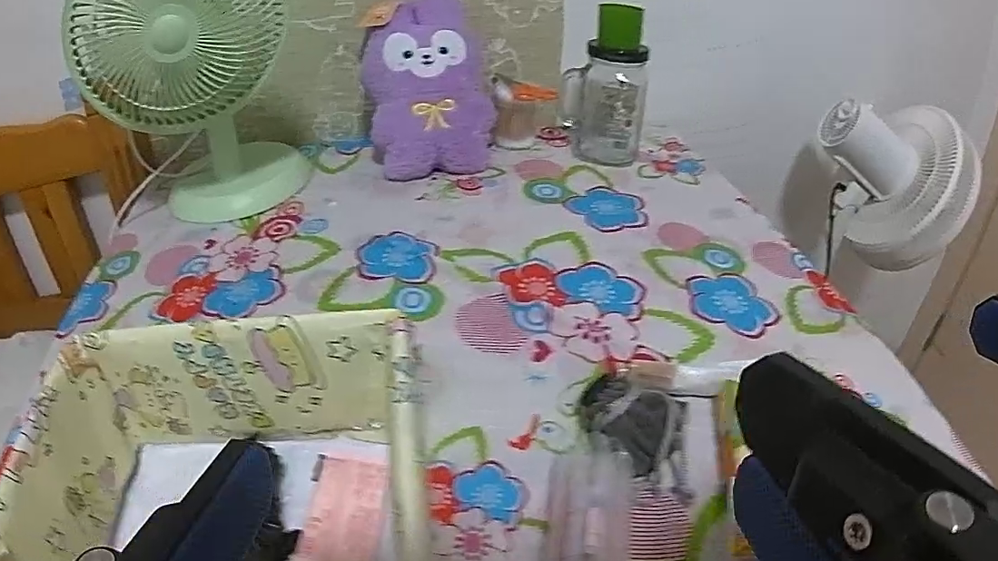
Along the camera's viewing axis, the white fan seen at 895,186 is 69.2cm out.
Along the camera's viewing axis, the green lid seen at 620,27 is 55.7cm out.
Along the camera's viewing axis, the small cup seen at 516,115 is 65.1cm out.
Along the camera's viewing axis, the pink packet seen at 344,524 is 26.0cm out.
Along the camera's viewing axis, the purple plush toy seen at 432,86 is 57.3cm out.
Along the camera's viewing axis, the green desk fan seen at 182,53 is 38.9cm out.
